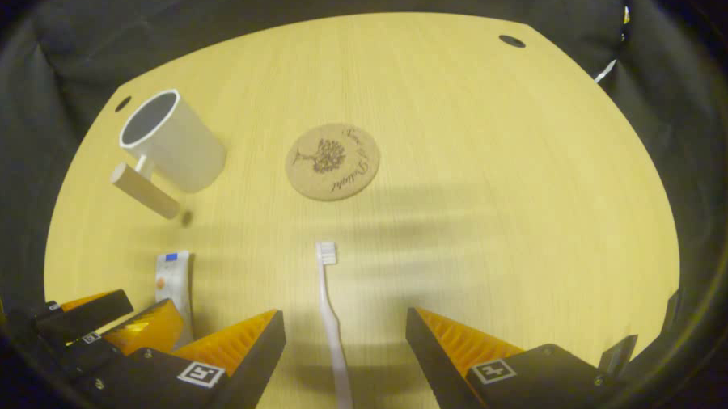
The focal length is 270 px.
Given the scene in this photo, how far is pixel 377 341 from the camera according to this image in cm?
19.3

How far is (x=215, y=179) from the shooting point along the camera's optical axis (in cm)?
26.8

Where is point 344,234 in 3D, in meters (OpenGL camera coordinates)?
(-0.017, -0.031, -0.239)

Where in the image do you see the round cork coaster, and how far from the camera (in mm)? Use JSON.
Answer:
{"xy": [332, 161], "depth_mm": 273}

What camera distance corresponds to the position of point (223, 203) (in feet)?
0.834

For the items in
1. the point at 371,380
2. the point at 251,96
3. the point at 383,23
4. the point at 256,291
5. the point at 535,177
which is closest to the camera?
the point at 371,380

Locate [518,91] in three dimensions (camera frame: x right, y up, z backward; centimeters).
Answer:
(23.7, 19.3, -32.0)

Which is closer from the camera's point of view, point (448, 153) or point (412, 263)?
point (412, 263)

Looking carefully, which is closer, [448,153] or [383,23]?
[448,153]

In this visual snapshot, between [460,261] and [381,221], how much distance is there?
8.5 cm

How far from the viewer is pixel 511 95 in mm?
317

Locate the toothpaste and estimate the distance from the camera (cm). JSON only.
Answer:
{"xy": [173, 285], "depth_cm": 19.3}

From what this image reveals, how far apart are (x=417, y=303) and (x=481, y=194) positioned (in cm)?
13.8

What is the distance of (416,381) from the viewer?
6.85 inches

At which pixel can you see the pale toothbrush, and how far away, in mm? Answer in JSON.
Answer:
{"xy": [332, 330], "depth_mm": 193}

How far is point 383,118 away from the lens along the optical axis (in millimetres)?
301

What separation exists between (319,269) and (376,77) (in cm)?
30.0

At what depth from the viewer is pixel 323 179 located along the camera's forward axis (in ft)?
0.862

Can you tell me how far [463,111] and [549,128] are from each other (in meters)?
0.126

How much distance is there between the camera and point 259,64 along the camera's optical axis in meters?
0.388
